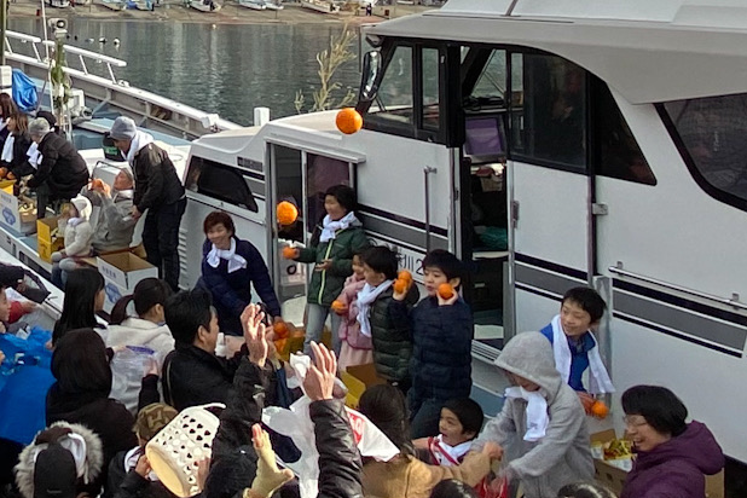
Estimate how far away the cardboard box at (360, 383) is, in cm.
618.8
